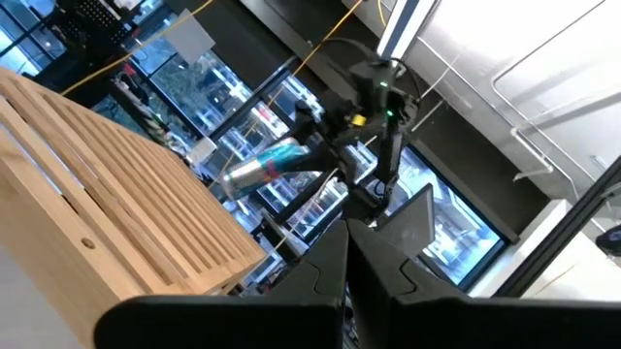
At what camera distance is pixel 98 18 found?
6.717 feet

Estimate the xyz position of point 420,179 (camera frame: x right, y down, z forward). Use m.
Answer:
(1.244, 0.019, 3.638)

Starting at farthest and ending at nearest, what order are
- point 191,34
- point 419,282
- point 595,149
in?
1. point 191,34
2. point 595,149
3. point 419,282

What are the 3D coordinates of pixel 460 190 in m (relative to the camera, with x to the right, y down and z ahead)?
(1.695, 0.142, 3.607)

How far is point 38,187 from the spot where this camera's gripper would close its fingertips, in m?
0.173

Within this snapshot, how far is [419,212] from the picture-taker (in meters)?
1.151

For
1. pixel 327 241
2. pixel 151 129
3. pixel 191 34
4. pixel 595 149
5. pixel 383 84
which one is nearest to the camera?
pixel 327 241

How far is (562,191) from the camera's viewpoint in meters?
3.437

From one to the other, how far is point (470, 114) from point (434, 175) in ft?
2.636

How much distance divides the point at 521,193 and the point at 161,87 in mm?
4302

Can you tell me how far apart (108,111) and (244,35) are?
5.585 feet

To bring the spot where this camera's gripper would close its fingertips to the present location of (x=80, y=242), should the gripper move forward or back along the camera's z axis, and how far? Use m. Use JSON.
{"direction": "forward", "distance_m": 0.054}

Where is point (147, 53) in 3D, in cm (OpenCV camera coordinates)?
(-186.4, -140.5, 351.4)

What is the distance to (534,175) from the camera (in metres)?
3.567

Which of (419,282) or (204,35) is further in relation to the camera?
(204,35)

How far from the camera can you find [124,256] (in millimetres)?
188

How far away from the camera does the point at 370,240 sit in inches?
3.37

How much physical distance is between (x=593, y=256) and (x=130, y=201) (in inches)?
186.73

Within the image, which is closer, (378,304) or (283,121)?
(378,304)

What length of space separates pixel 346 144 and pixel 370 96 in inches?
3.43

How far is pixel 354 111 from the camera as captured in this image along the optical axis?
0.511 metres

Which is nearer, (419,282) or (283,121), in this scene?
(419,282)

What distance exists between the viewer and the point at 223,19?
3.576 m

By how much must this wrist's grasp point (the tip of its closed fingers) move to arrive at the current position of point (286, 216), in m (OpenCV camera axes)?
(-0.123, 0.144, 1.227)

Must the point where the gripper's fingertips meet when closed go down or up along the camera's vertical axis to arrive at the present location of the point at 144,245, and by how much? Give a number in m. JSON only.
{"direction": "down", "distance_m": 0.028}

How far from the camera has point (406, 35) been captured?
2.768 meters

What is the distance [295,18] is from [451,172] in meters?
2.548
